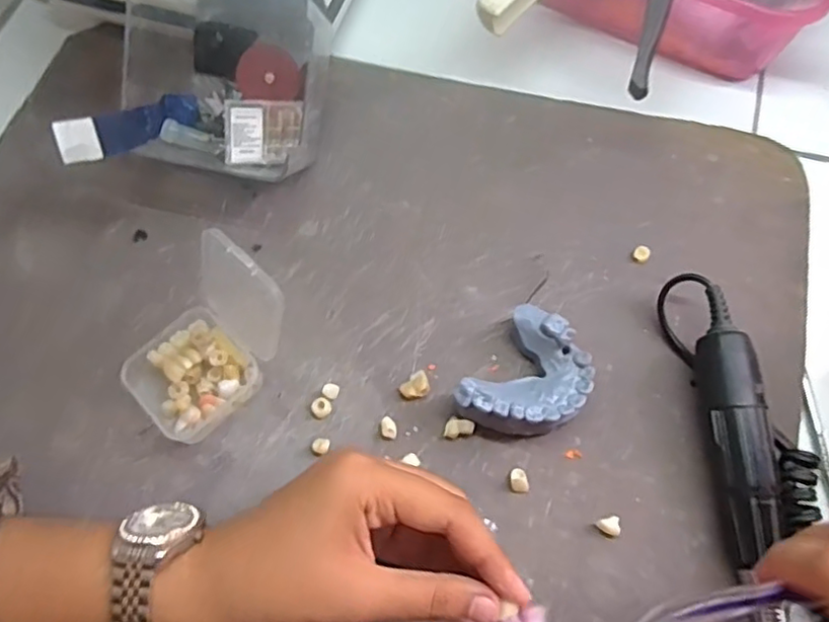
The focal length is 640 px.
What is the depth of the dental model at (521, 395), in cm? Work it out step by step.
Edge pixels: (567, 320), (486, 428)
True size ≈ 6.7 cm
Size in the image = √((567 − 486)² + (428 − 320)²) = 135 px
Depth = focal length × true size ÷ size in the image = 640 × 6.7 ÷ 135 = 31.8 cm
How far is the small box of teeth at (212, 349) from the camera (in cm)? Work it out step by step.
Edge pixels: (257, 262), (158, 428)
True size ≈ 9.4 cm
Size in the image = √((257 − 158)² + (428 − 262)²) = 193 px
Depth = focal length × true size ÷ size in the image = 640 × 9.4 ÷ 193 = 31.2 cm
